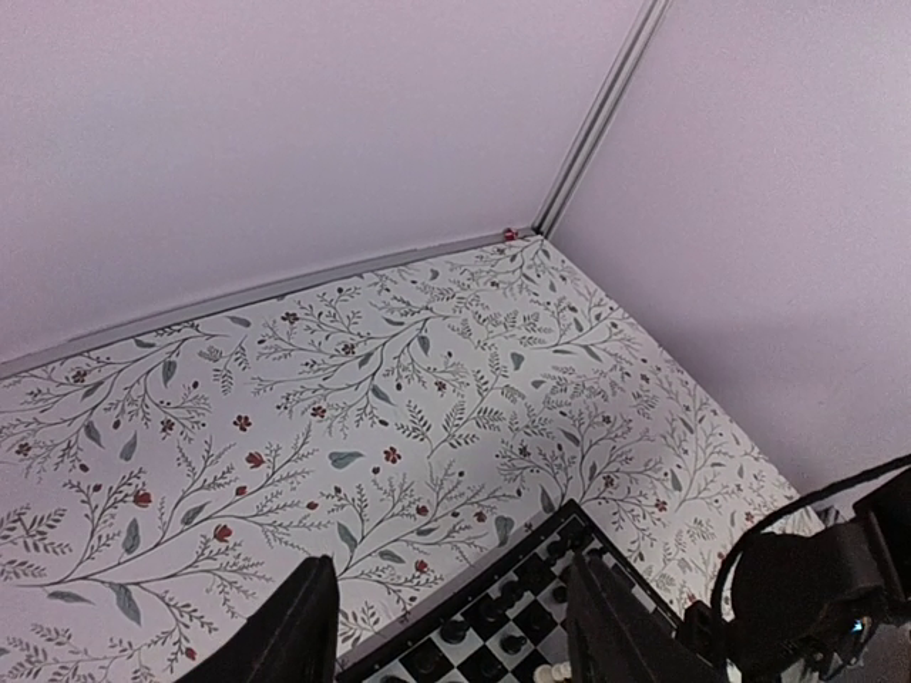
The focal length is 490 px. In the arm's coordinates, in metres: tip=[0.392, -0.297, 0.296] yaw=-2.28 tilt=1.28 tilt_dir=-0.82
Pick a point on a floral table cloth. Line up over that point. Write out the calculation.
Floral table cloth: at (385, 420)
Going straight down, the gripper lands: below the picture
Offset right in the picture ≈ 0.031 m
Offset up in the picture ≈ 0.251 m
Picture right, in the arm's axes = (cos(yaw), sin(yaw)) = (cos(-2.28), sin(-2.28)) = (-0.651, -0.759)
Picture up, in the arm's axes = (-sin(yaw), cos(yaw)) = (0.759, -0.651)
Move = offset right × picture right + offset up × picture up = 0.031 × (-0.651, -0.759) + 0.251 × (0.759, -0.651) = (0.170, -0.187) m
New position = tip + move = (0.392, -0.297) + (0.170, -0.187) = (0.562, -0.484) m
Distance to move = √(0.170² + (-0.187)²) = 0.253 m
Already lined up (within 0.02 m)? 0.253 ≥ 0.02, so no
